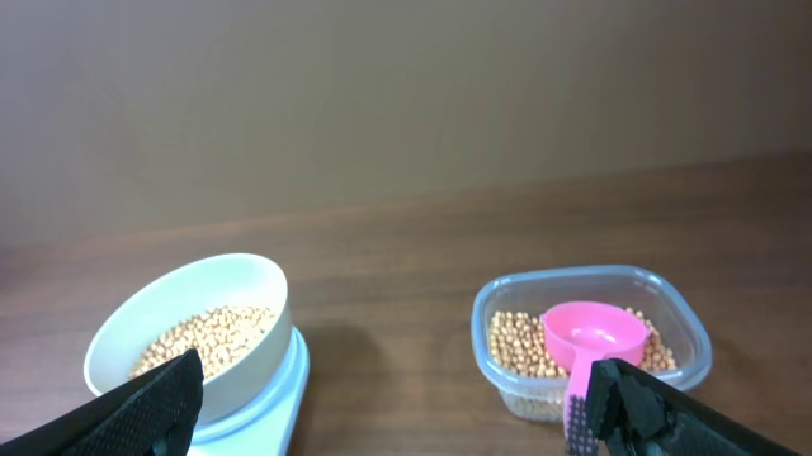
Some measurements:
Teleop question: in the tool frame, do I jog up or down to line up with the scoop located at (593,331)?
down
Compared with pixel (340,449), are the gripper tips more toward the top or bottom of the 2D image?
top
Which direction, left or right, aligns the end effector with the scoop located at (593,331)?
right
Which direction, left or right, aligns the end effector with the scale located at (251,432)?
left
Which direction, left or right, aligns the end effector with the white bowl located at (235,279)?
left
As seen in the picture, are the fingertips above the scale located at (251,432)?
yes
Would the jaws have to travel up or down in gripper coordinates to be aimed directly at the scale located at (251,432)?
down
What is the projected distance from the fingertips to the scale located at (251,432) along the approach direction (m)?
0.162 m
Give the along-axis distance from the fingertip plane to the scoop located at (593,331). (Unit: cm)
20.6 cm
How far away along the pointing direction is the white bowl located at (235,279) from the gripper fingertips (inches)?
11.4 in
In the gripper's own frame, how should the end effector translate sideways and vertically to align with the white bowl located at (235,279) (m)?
left 0.174 m, then down 0.153 m
